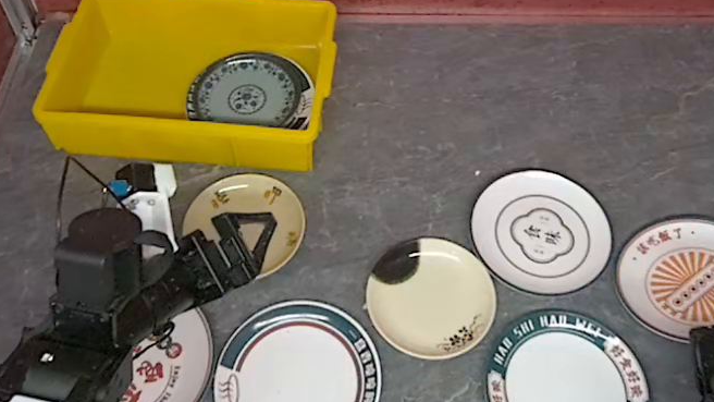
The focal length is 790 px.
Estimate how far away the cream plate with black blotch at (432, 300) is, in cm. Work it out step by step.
Opposite edges: (432, 239), (432, 360)
Actual span ≈ 14.5 cm
Apparent span = 360 − 239 = 121 px
Distance from the camera = focal length × actual span / apparent span = 790 × 14.5 / 121 = 94.7 cm
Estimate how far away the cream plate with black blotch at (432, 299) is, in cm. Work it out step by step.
Opposite edges: (366, 299), (497, 299)
Actual span ≈ 15.8 cm
Apparent span = 497 − 366 = 131 px
Distance from the camera = focal length × actual span / apparent span = 790 × 15.8 / 131 = 95.3 cm
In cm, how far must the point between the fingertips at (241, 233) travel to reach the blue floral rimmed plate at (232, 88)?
35.9
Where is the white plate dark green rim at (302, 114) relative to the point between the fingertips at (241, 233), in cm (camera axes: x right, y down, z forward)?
3.9, -11.6, 28.5
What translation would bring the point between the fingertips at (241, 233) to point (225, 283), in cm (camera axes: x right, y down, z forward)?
0.3, 2.8, -10.3
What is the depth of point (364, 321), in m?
0.912
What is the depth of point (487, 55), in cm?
121.5
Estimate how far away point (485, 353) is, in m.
0.893
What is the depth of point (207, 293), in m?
0.721
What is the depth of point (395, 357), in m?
0.890
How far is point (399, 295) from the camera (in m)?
0.947
